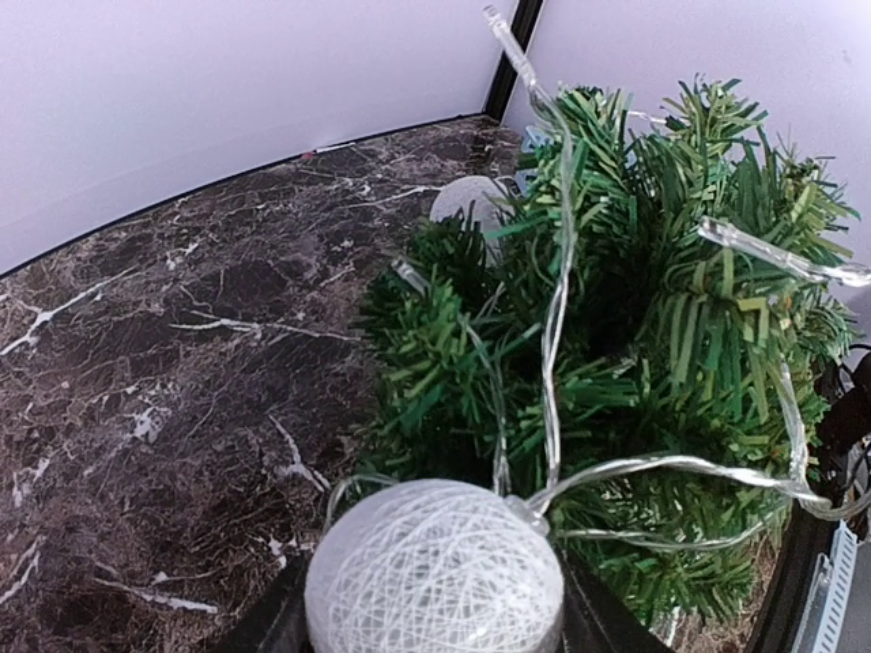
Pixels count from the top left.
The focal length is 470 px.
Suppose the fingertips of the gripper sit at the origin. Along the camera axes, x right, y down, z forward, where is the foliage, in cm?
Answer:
(5.2, -5.4, -0.5)
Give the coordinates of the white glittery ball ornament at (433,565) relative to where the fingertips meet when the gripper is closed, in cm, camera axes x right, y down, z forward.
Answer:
(-0.1, -1.7, -2.6)
